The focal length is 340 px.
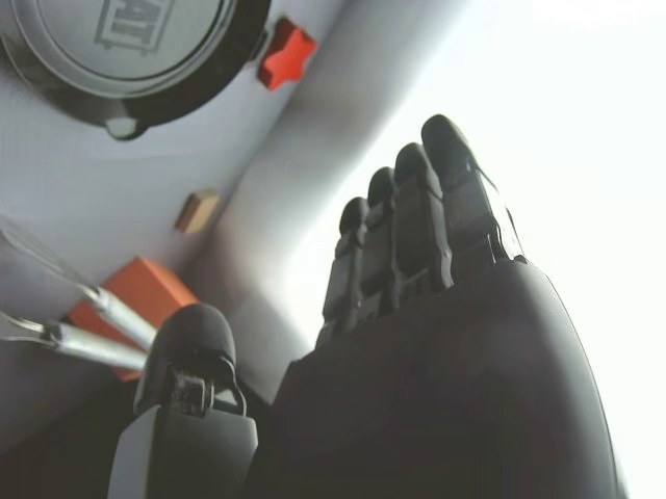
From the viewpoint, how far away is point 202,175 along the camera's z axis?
390 millimetres

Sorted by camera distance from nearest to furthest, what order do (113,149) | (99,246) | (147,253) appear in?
1. (113,149)
2. (99,246)
3. (147,253)

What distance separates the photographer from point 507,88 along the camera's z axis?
0.370 meters

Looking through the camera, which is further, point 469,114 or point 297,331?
point 297,331

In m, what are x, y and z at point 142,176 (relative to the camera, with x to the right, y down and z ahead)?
(-0.198, -0.083, 0.316)

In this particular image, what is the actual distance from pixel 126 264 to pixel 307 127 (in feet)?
0.909

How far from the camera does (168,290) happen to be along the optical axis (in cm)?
43.0

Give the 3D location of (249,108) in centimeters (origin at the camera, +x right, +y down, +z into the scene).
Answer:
(-11.3, -16.6, 36.1)

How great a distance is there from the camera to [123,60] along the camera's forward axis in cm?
21.7

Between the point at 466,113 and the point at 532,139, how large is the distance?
7.8 cm

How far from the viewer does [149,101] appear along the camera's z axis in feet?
0.808

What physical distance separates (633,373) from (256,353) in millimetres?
557

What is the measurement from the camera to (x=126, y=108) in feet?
0.759

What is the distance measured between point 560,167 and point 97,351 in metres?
0.521

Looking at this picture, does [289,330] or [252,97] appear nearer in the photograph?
[252,97]

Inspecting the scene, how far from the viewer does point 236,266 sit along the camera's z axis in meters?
0.537

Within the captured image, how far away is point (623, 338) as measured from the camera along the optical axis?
16.98 inches

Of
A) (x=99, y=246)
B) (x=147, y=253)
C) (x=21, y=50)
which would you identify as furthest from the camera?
(x=147, y=253)

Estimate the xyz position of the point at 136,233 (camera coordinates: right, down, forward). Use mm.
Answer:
(-244, -36, 380)

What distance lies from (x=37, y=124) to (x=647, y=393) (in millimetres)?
687

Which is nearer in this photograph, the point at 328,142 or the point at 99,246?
the point at 99,246

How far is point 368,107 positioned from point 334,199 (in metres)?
0.121

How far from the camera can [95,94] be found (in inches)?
8.37
